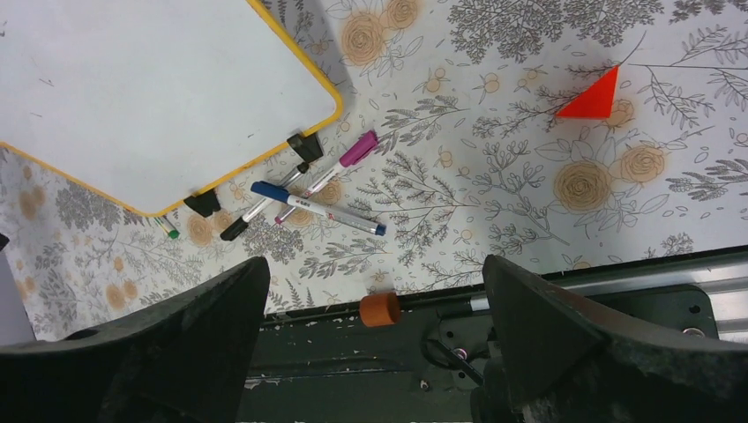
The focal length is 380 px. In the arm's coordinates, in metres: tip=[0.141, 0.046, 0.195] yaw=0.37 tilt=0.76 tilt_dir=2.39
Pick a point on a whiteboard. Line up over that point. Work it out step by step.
Whiteboard: at (160, 90)
Where the gripper would land: (466, 194)
Offset right in the image ≈ -0.232 m
Offset up in the image ≈ 0.089 m
Image right, in the arm's axes = (cos(yaw), sin(yaw)) = (cos(0.37), sin(0.37)) = (0.932, 0.362)
Image up, in the arm's axes = (-sin(yaw), cos(yaw)) = (-0.362, 0.932)
Move = offset right × image right + offset up × image up = -0.232 × (0.932, 0.362) + 0.089 × (-0.362, 0.932) = (-0.248, -0.001) m
Target = tip + move = (0.141, 0.046) + (-0.248, -0.001) = (-0.107, 0.045) m
Length of the move = √((-0.248)² + (-0.001)²) = 0.248 m
Lined up before moving (within 0.02 m)? 0.248 ≥ 0.02, so no
